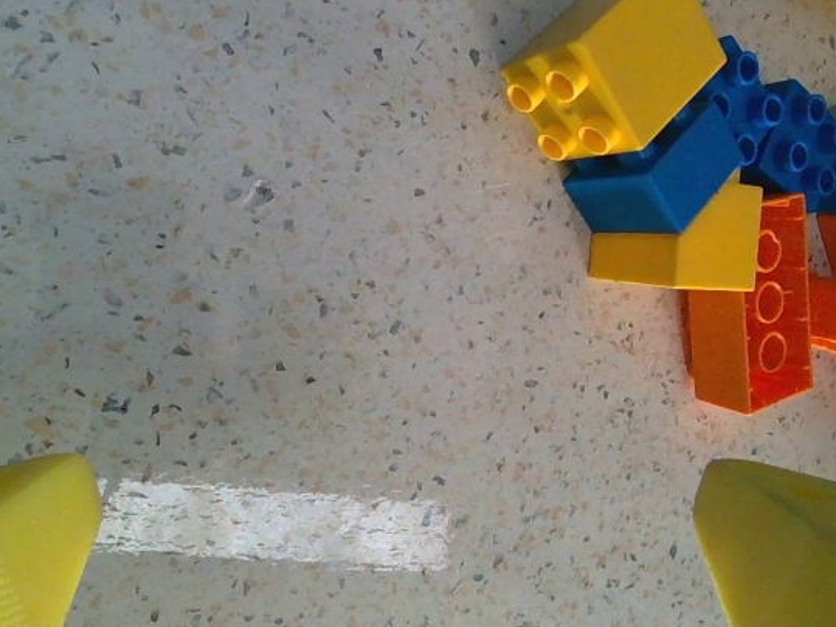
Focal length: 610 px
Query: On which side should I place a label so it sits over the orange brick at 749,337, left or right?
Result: Right
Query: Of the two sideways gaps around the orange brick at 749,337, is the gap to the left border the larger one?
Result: Yes
